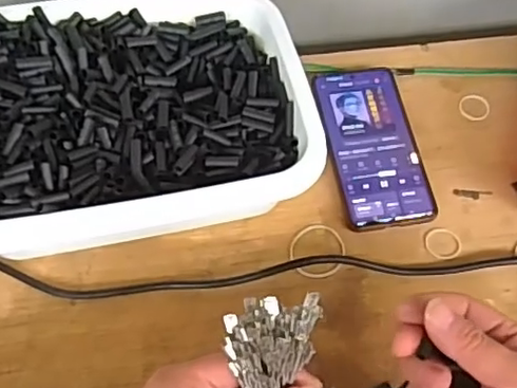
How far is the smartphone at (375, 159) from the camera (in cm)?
55.7
